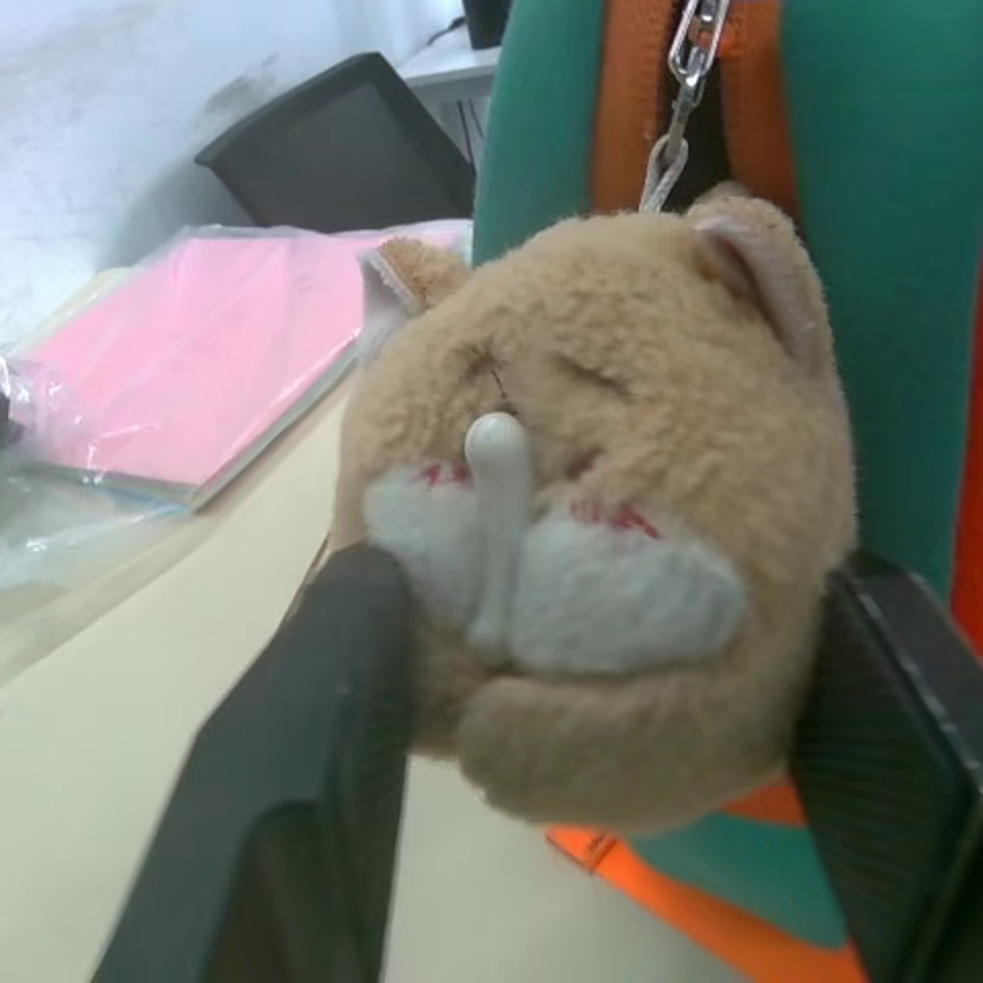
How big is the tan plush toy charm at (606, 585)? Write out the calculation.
Real size ≈ 6.6 cm
Edge pixels: (551, 228), (644, 829)
Apparent size = sqrt((644 - 551)^2 + (829 - 228)^2) = 608 px
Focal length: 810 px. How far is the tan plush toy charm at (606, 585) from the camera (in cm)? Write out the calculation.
Depth = focal length * real size / apparent size = 810 * 6.6 / 608 = 8.8 cm
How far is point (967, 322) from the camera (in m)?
0.096
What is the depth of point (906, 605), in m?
0.074
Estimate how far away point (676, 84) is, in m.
0.110
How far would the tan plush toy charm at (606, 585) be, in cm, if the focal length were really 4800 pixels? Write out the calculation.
Depth = focal length * real size / apparent size = 4800 * 6.6 / 608 = 52.1 cm
